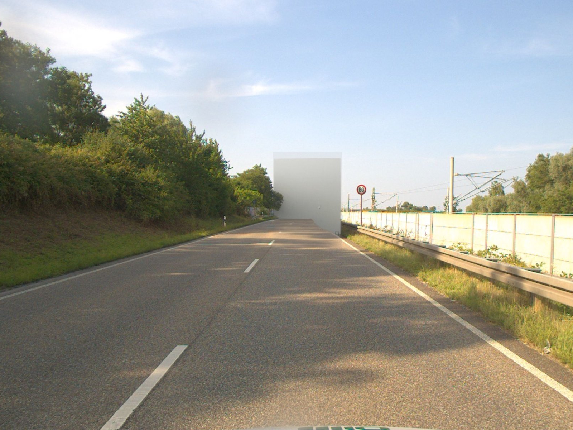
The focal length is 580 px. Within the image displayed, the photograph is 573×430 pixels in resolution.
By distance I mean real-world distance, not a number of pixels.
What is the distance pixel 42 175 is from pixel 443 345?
22601 mm

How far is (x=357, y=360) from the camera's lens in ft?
19.9

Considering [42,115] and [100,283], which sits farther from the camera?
[42,115]

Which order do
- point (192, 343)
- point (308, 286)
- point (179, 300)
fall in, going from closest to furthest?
point (192, 343) → point (179, 300) → point (308, 286)

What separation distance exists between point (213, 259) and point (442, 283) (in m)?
8.80

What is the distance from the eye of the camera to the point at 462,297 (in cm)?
1021

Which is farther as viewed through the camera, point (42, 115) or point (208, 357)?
point (42, 115)

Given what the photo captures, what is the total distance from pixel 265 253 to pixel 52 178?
11223mm

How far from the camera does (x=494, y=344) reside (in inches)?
271

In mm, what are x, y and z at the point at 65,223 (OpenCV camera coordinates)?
(-9717, 366, 25924)

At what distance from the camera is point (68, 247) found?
21714 millimetres

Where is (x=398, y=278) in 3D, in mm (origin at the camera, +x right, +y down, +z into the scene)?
(2658, 1444, 13677)

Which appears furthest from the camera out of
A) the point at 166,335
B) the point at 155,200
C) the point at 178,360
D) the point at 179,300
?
the point at 155,200

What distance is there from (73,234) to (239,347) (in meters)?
19.5

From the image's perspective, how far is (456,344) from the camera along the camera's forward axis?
22.4 feet

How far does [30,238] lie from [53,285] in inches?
367

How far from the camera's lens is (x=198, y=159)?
55989mm

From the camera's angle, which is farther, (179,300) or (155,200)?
(155,200)

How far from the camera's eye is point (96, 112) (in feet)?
183

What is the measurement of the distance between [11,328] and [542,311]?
23.9 feet

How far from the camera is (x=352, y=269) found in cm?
1590

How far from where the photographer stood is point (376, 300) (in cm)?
1039

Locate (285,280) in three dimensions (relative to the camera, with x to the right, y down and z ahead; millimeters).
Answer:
(-11, 1420, 13196)
